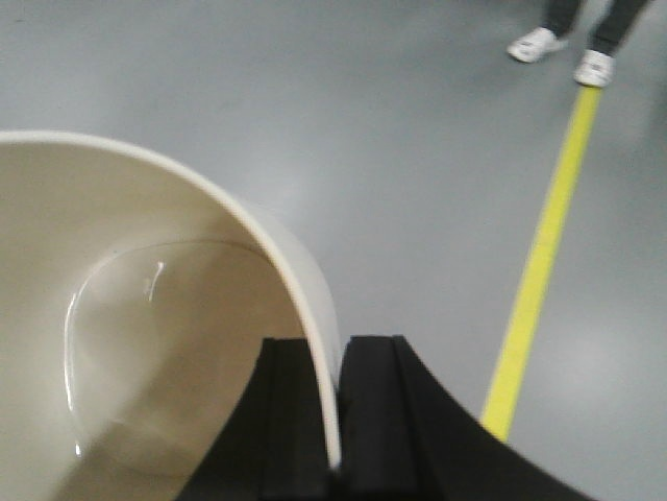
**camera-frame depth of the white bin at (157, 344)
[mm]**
181 mm

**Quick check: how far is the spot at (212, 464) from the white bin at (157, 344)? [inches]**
4.5 in

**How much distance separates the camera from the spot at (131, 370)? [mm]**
178 mm

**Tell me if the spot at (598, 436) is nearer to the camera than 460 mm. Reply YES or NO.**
NO

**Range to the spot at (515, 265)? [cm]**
133.2 cm

